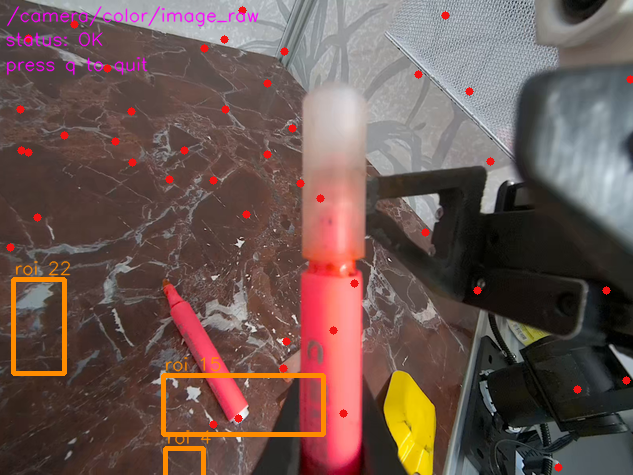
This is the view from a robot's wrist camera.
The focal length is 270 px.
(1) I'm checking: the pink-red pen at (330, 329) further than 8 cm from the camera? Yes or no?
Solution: No
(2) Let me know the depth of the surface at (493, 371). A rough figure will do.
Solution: The surface at (493, 371) sits about 35 cm away.
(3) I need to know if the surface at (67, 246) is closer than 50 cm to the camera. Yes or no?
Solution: Yes
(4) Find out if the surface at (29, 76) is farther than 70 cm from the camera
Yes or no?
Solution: No
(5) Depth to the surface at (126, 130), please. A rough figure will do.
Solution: It's 31 cm away.
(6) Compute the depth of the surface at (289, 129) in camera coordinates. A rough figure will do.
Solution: The depth is 50 cm.
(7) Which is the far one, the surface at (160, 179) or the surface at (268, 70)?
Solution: It would be the surface at (268, 70).
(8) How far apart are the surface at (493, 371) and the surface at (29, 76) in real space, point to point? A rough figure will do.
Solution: roughly 63 cm
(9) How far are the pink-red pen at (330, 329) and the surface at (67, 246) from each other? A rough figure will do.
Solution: Straight line: 26 cm.
